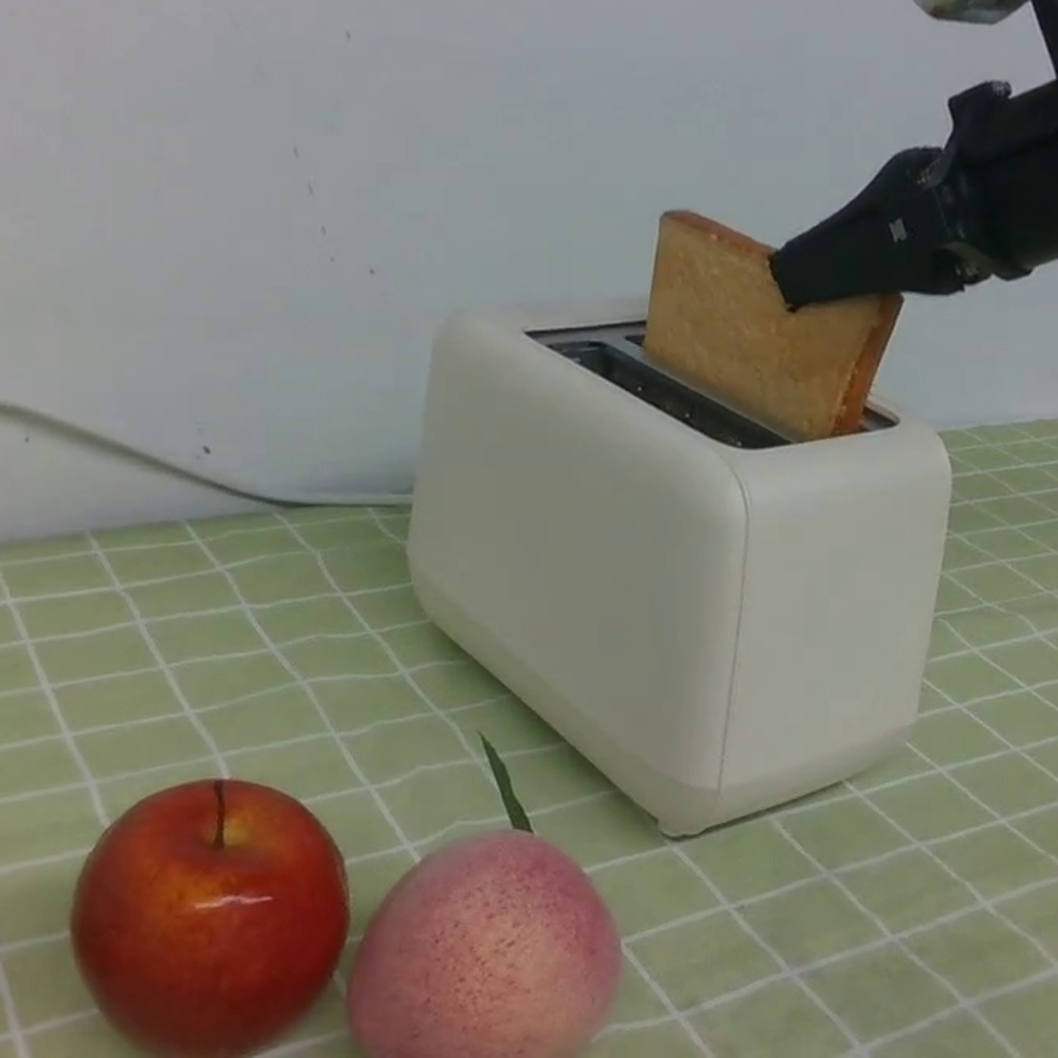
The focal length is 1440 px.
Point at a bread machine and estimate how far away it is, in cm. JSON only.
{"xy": [674, 564], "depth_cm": 52.2}
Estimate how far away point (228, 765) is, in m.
0.582
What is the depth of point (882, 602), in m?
0.561
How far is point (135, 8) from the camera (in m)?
0.682
